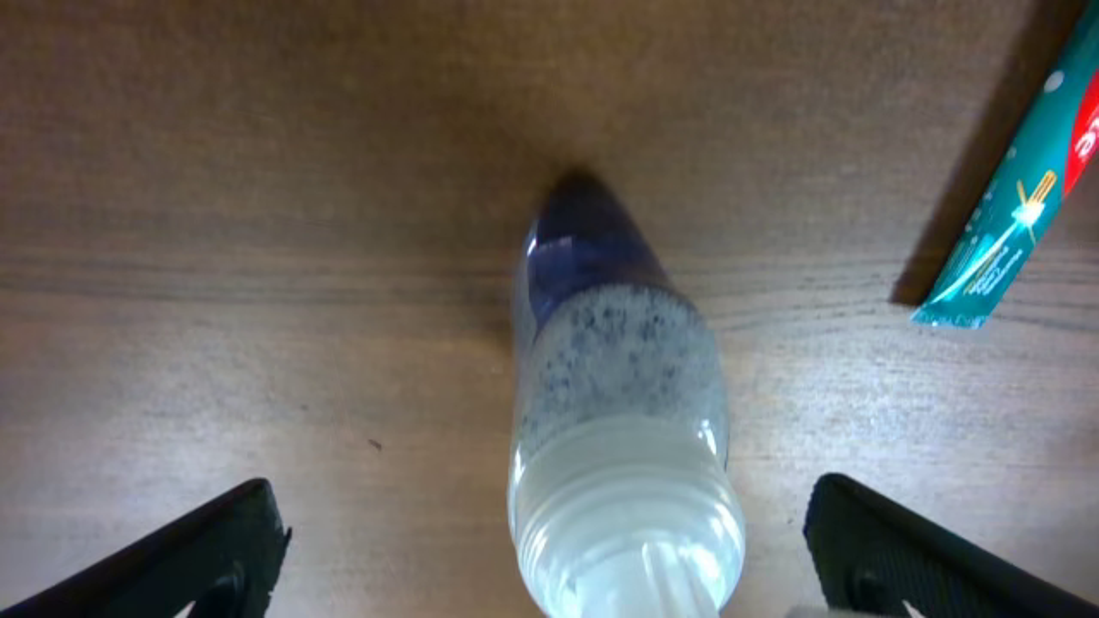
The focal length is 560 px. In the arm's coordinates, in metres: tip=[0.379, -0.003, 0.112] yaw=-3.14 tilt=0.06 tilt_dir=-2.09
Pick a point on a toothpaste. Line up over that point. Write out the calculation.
Toothpaste: at (1055, 145)
Going straight down, the gripper lands at: (544, 449)
Error right in the image ≈ 0.166 m
Error up in the image ≈ 0.049 m
Image right, in the arm's axes = (cos(yaw), sin(yaw)) = (cos(-3.14), sin(-3.14)) = (-1.000, -0.002)
Image up, in the arm's axes = (-sin(yaw), cos(yaw)) = (0.002, -1.000)
Move = error right × image right + error up × image up = 0.166 × (-1.000, -0.002) + 0.049 × (0.002, -1.000) = (-0.166, -0.049) m
Goal = tip + move = (0.379, -0.003) + (-0.166, -0.049) = (0.213, -0.052) m
Length of the move = √((-0.166)² + (-0.049)²) = 0.173 m
Lined up already (within 0.02 m)? 0.173 ≥ 0.02, so no
